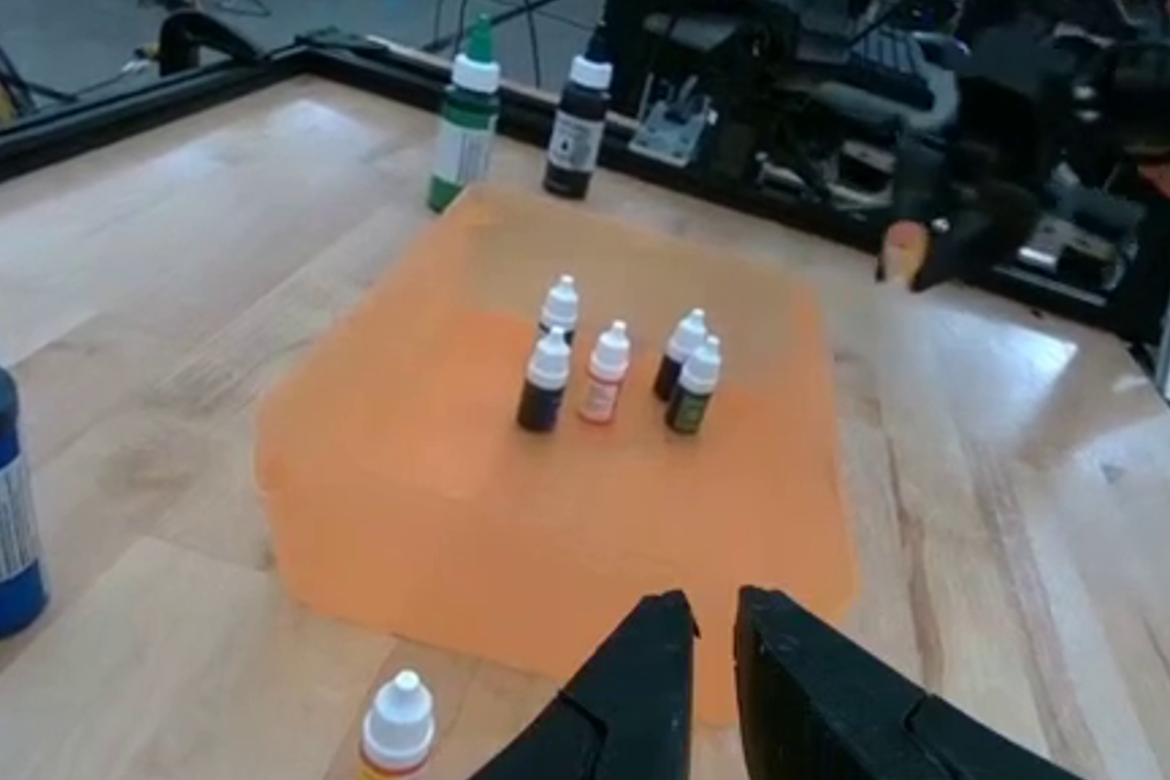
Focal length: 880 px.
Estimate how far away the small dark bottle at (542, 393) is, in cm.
40.7
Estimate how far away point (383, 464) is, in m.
0.356
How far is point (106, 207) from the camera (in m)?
0.464
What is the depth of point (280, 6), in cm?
365.3
